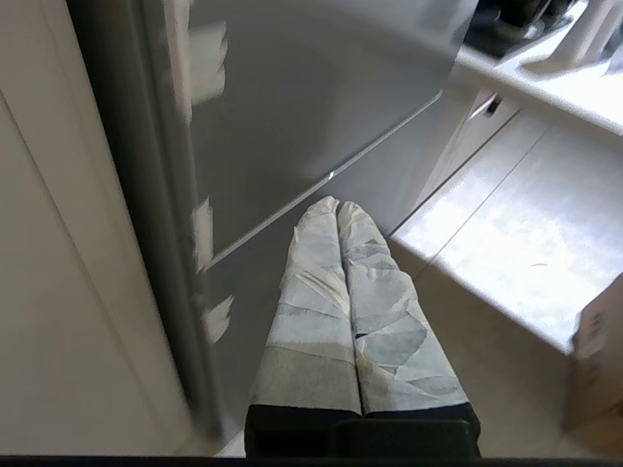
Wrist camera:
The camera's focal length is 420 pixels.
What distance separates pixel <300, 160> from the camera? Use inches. 21.1
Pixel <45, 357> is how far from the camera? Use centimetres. 49.3
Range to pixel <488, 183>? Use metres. 1.938
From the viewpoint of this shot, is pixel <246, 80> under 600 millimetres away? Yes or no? Yes.
